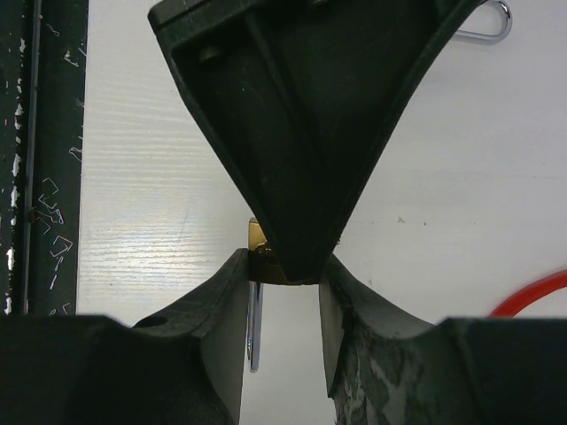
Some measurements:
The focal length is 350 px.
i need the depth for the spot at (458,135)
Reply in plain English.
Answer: Roughly 32.3 centimeters.
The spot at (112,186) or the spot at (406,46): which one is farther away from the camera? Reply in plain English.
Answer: It would be the spot at (112,186).
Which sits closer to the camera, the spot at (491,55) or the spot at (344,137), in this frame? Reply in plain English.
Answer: the spot at (344,137)
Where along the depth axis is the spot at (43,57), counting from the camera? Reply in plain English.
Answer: Roughly 27.6 centimeters from the viewpoint.
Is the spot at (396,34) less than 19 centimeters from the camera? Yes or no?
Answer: Yes.
